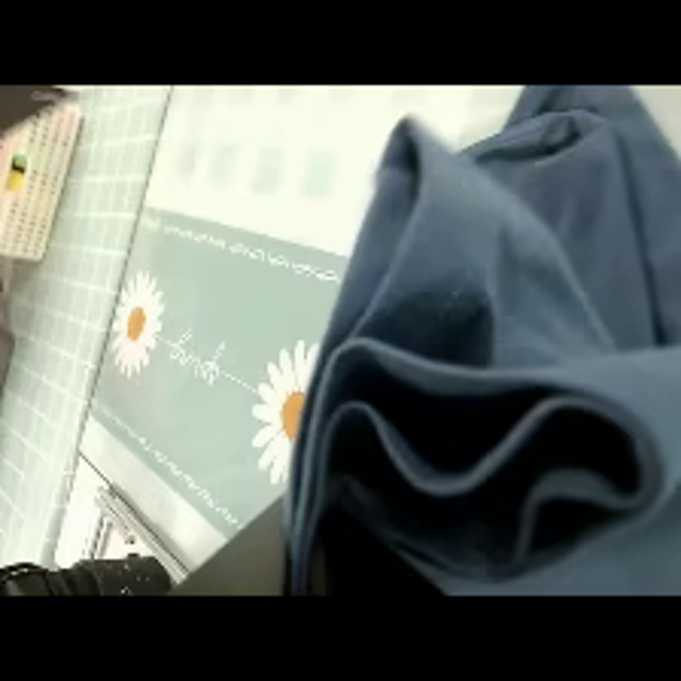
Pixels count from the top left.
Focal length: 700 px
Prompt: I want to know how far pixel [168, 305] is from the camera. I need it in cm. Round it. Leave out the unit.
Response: 77

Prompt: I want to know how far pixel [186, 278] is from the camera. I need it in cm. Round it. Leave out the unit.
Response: 74

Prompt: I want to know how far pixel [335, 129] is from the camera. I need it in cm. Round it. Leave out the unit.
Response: 59

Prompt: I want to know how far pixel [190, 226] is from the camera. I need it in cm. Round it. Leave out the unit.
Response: 75

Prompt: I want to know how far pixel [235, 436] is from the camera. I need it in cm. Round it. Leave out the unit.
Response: 64

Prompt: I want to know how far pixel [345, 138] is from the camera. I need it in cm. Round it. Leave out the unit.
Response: 57

